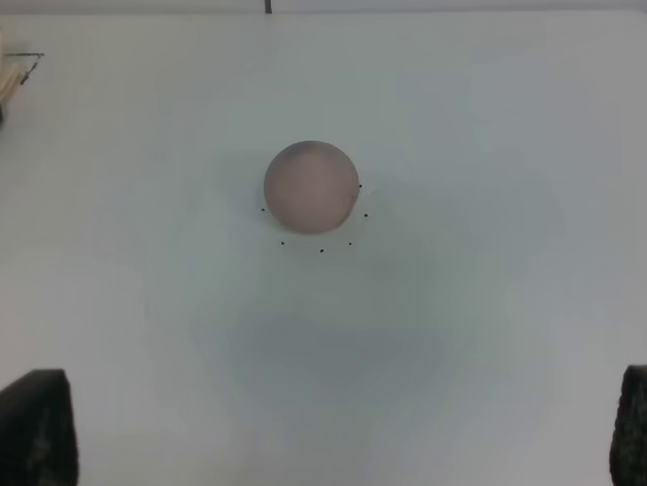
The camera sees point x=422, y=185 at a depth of 52.2 cm.
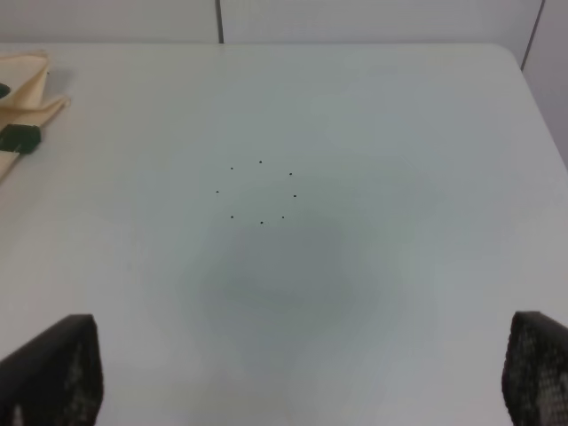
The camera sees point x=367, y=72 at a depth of 63.8 cm.
